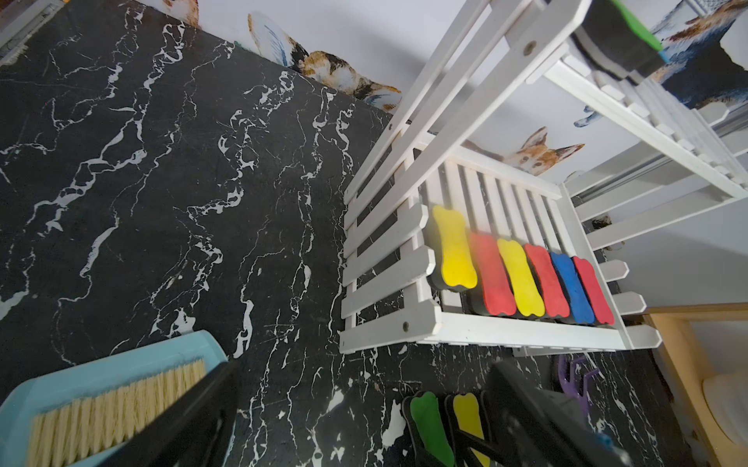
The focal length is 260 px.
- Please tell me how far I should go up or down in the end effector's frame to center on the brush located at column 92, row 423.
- 12.0 cm down
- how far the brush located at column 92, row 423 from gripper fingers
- ~24.0 cm
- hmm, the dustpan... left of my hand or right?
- left
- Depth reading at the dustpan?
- ~20.4 cm
